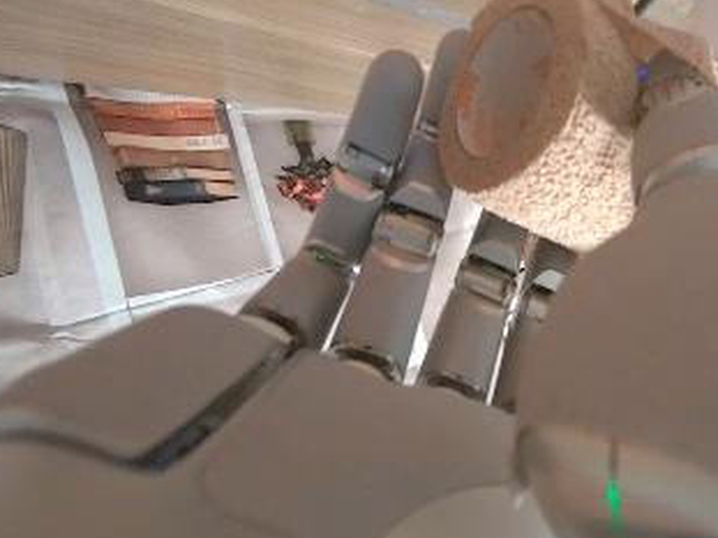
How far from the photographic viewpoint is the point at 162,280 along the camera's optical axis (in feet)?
1.98

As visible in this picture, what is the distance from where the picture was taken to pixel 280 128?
709 millimetres

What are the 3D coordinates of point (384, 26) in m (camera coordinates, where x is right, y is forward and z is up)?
(0.030, 0.523, 0.224)

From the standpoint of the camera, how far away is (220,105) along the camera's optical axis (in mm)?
665

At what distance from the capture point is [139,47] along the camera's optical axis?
0.53 metres

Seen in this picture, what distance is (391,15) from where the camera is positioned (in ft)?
1.65

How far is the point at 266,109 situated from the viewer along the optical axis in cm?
70.0

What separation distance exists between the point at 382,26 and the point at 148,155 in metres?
0.27

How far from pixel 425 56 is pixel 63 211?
15.24 inches

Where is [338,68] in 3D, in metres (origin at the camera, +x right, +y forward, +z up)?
(-0.017, 0.608, 0.211)

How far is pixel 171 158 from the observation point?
62.1cm

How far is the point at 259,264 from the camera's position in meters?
0.66

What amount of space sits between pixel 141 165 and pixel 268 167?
0.464 ft

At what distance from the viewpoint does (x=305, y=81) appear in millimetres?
637

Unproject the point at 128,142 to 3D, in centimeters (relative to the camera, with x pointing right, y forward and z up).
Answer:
(-22.0, 59.8, 11.9)

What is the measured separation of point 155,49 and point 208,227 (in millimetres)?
176
